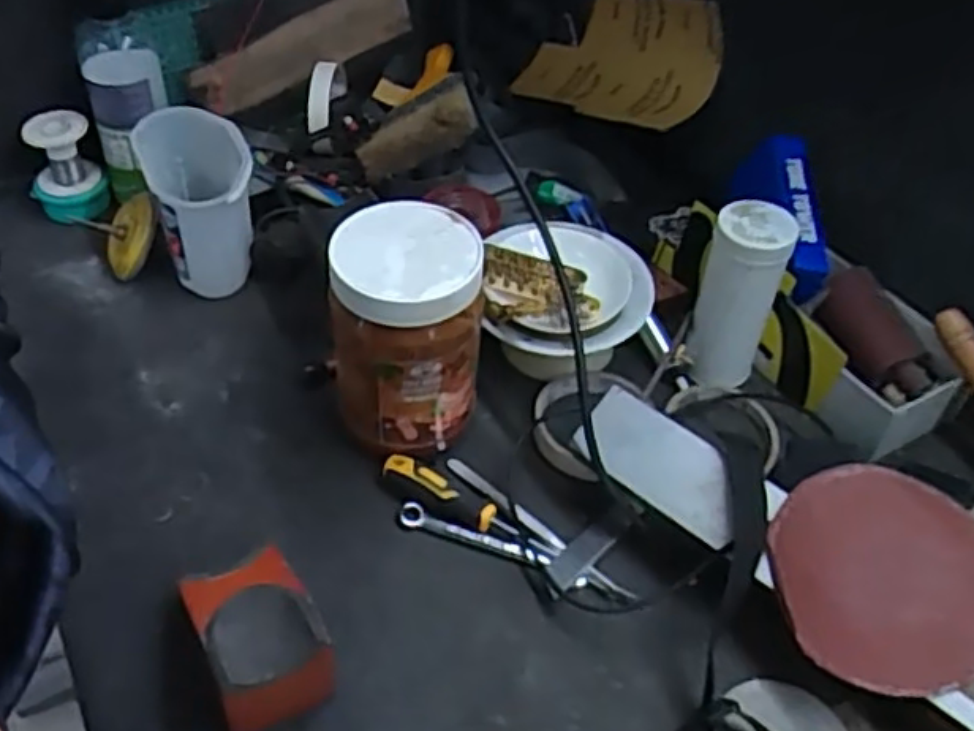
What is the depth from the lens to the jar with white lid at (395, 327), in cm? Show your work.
Edge pixels: (407, 201), (407, 454)
Real size across the view ≈ 16.7 cm
Size in pixels = 454 - 201 = 253 px
Focal length ≈ 910 px
Distance from the camera = focal length · real size / size in pixels = 910 · 16.7 / 253 = 60.1 cm
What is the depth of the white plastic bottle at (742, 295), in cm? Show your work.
Edge pixels: (766, 201), (703, 388)
Real size across the view ≈ 13.6 cm
Size in pixels = √((766 - 703)² + (388 - 201)²) = 197 px
Distance from the camera = focal length · real size / size in pixels = 910 · 13.6 / 197 = 62.8 cm
